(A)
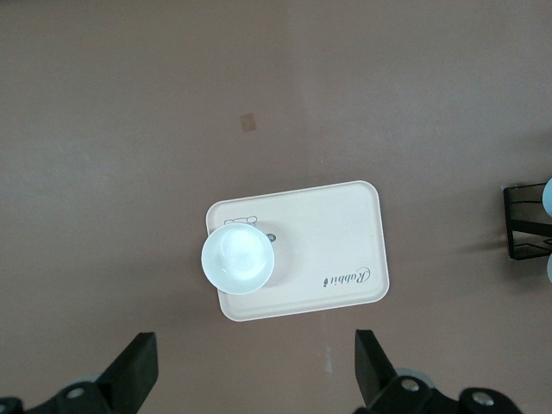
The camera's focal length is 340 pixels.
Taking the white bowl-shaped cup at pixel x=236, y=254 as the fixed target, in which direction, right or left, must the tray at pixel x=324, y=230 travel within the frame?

left

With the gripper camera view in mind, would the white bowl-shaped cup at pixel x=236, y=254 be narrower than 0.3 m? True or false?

True.

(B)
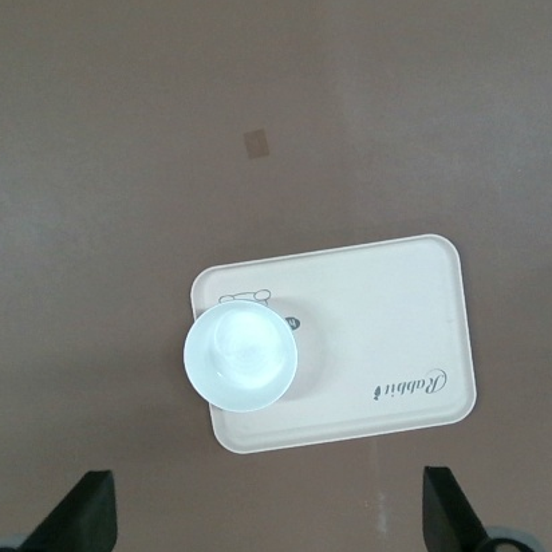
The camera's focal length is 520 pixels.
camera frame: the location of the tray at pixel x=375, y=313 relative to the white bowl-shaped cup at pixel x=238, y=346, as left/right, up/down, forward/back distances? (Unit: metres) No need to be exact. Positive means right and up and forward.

[0.15, 0.04, 0.01]

